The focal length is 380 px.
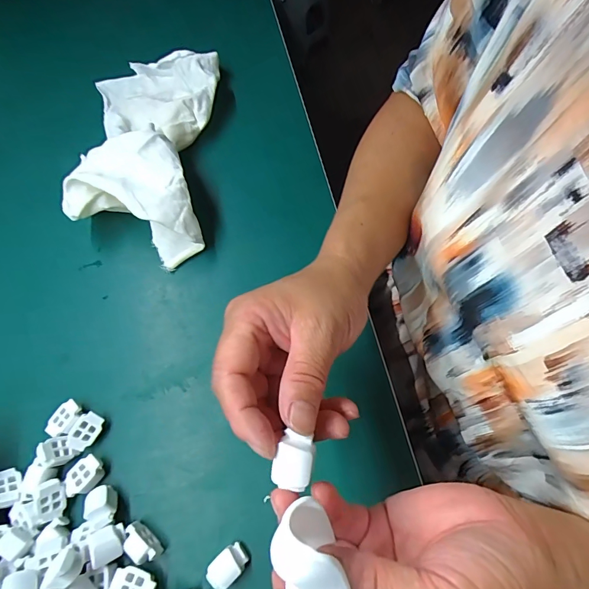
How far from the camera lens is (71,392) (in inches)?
12.09

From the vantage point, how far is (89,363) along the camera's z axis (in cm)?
32.0

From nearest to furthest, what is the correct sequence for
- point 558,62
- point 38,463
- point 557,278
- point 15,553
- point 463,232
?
1. point 558,62
2. point 557,278
3. point 463,232
4. point 15,553
5. point 38,463

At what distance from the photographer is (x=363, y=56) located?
1.67 m

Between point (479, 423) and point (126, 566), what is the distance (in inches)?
10.21

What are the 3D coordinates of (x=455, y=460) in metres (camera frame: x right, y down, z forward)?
(0.136, 0.140, 0.320)

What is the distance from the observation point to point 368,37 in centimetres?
162.9

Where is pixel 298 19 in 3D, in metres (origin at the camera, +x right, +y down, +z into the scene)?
(0.014, -0.984, 1.352)

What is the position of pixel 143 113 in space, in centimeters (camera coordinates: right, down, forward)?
(-15.8, -19.0, 39.8)

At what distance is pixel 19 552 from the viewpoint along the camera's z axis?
24.3cm

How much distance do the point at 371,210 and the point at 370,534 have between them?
19.0cm

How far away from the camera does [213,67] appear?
1.380 ft

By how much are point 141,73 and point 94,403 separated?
14.91 inches

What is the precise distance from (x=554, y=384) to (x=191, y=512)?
0.25 meters

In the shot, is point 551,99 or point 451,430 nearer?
point 551,99

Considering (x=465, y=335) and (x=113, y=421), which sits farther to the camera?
(x=113, y=421)

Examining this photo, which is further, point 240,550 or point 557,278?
point 240,550

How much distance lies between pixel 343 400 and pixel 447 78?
217 mm

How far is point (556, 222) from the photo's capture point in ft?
0.58

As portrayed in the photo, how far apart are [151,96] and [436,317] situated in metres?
0.37

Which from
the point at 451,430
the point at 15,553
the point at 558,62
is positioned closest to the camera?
the point at 558,62

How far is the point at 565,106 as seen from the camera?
161 millimetres

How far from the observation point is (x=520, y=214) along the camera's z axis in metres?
0.19
